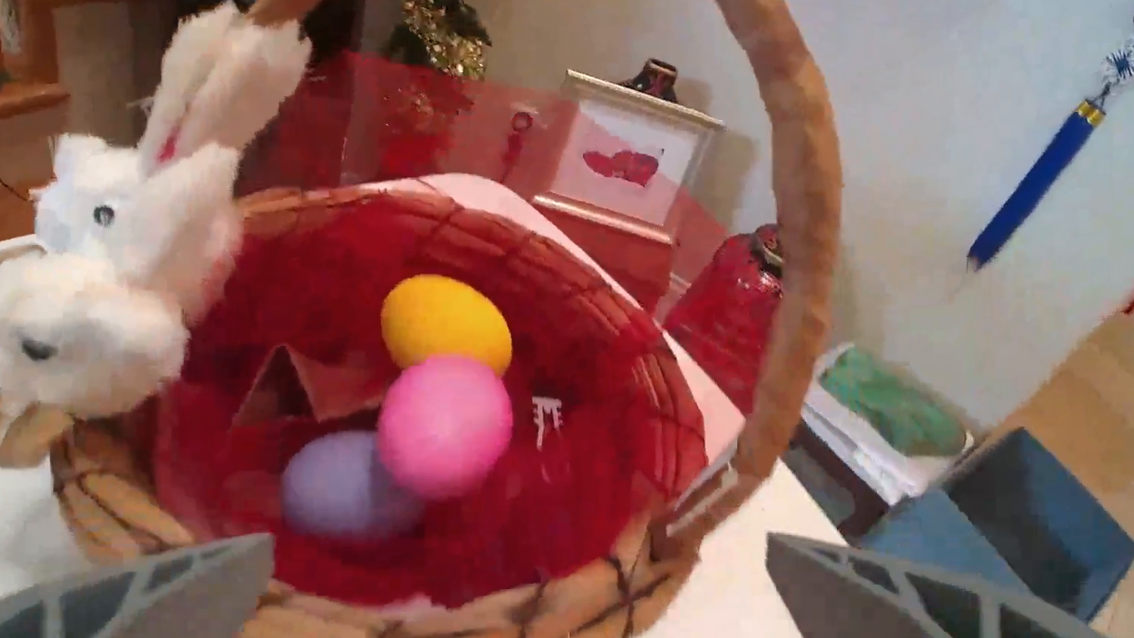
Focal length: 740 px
Can the hand, opened 2.3 centimetres, get around the pink egg at pixel column 444, row 413? Write 1 for yes and 0 for no. -> 0
camera to the pink egg at pixel column 444, row 413 distance pls
(in centimetres) -> 21.2 centimetres
